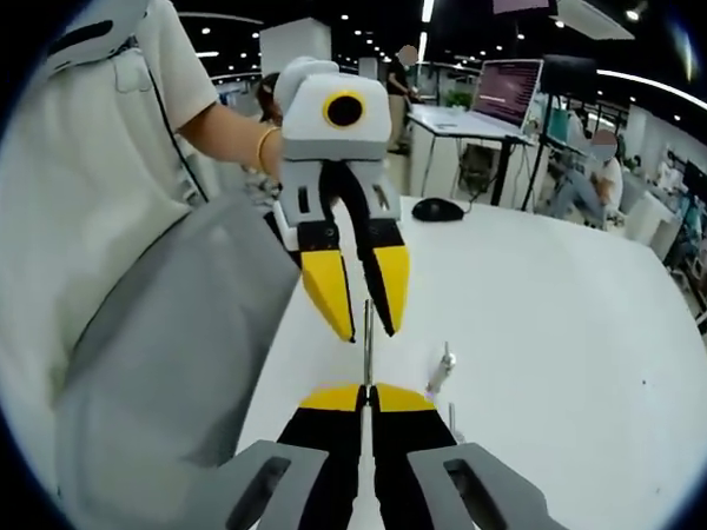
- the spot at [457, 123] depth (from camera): 584 mm
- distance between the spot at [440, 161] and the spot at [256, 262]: 1974 mm
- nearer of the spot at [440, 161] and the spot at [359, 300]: The spot at [359, 300]
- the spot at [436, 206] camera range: 468 mm
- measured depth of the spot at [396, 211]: 157 mm
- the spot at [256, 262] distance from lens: 317 mm
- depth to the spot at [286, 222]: 139 mm
